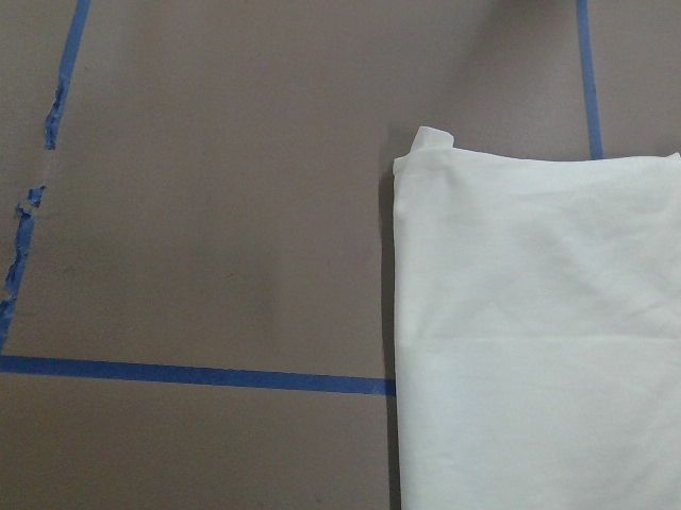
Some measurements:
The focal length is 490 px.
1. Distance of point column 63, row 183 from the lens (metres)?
0.328 metres
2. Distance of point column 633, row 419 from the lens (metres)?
0.317 metres
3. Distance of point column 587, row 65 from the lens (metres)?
0.398 metres
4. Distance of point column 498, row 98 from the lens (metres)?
0.380 metres
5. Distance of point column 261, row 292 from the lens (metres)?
0.319 metres
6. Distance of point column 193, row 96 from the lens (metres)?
0.355 metres
